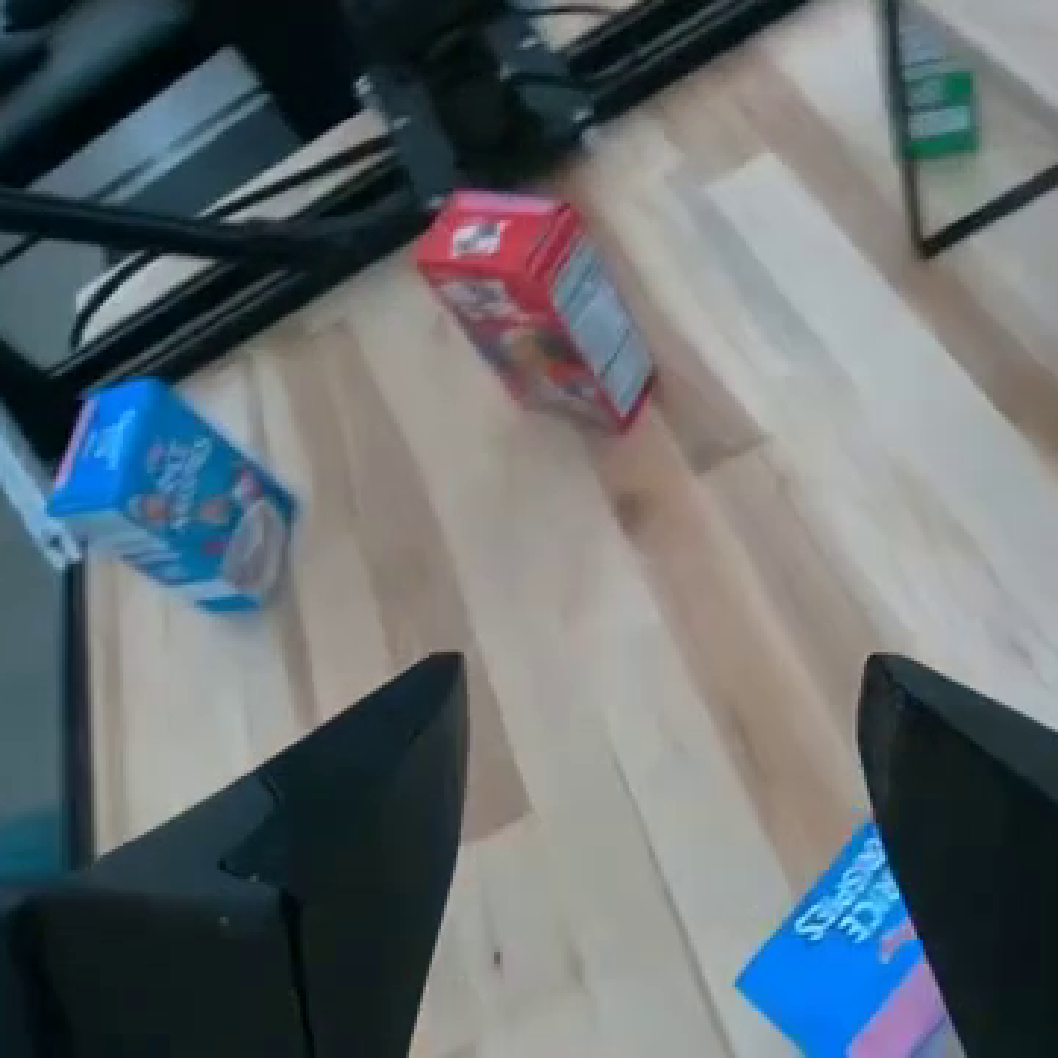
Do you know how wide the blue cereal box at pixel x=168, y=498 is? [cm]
8.0 cm, roughly.

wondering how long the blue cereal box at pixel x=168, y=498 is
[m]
It comes to about 0.126 m.

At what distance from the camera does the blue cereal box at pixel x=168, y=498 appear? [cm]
It's about 47.1 cm away.

